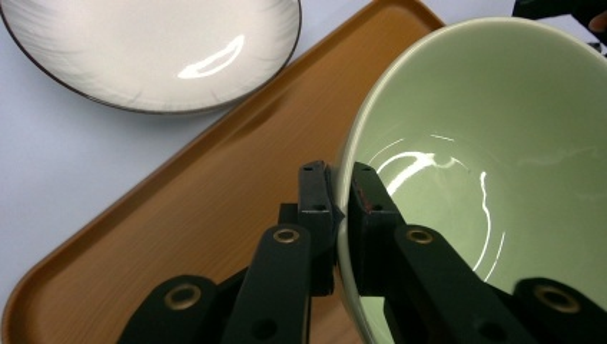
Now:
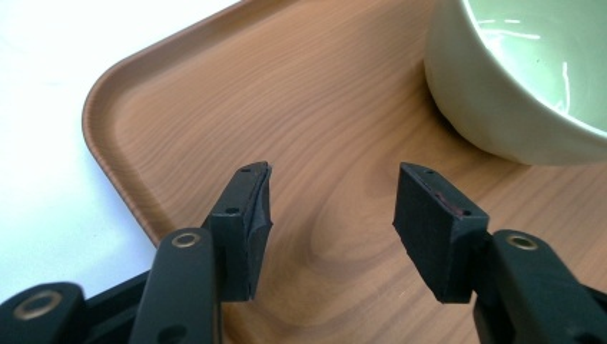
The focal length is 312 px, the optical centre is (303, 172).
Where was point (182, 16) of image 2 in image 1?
[92, 188]
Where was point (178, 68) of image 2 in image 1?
[94, 247]
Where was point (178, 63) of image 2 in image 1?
[93, 243]
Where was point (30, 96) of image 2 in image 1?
out of view
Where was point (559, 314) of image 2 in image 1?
on the gripper
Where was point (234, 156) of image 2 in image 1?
hidden
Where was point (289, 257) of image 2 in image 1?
out of view
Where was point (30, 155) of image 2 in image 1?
out of view
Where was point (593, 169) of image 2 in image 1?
hidden
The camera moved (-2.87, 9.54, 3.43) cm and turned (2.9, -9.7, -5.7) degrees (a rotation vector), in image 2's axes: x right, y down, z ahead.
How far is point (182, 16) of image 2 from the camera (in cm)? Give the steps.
In image 1: (92, 188)
Lens distortion: small
With the camera's turn undone = (92, 188) rotated by (-2.9, 9.7, 5.7) degrees = (160, 185)
Shift in y = 185 - 16 = 169 px
Pixels from centre = 185 - 172 = 13 px
Depth = (focal length * move down - pixels from centre * move ahead) / shift = (312 * 9.54 - 13 * 3.43) / 169 = (2976.48 - 44.59) / 169 = 2931.89 / 169 = 17.3 cm
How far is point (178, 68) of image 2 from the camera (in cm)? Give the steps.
In image 1: (94, 247)
Lens distortion: small
With the camera's turn undone = (94, 247) rotated by (-2.9, 9.7, 5.7) degrees = (155, 239)
Shift in y = 239 - 68 = 171 px
Pixels from centre = 239 - 172 = 67 px
Depth = (focal length * move down - pixels from centre * move ahead) / shift = (312 * 9.54 - 67 * 3.43) / 171 = (2976.48 - 229.81) / 171 = 2746.67 / 171 = 16.1 cm
